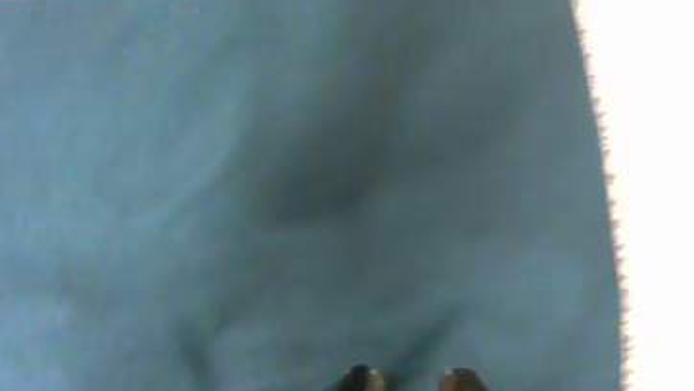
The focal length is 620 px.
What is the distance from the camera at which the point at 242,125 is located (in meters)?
0.223

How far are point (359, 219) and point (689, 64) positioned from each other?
0.448ft

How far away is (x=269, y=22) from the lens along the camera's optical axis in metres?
0.220

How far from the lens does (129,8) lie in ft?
0.724

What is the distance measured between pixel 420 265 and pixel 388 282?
0.013 m

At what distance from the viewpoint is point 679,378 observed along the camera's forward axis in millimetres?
229

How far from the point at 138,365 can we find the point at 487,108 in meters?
0.153

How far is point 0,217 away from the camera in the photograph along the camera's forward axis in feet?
0.741

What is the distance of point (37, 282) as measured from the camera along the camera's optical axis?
0.745 ft

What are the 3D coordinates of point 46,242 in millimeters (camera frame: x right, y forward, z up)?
(-103, 226, -16)

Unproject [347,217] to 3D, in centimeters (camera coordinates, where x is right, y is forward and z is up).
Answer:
(0.1, 22.3, -0.8)

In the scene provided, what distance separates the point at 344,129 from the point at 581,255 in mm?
100

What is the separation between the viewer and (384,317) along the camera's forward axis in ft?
0.747

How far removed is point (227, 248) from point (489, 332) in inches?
3.97

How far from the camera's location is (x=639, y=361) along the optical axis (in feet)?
0.752

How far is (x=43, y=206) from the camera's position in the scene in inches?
8.88

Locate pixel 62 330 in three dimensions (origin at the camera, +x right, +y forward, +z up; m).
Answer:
(-0.098, 0.227, -0.047)

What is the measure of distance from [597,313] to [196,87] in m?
0.168
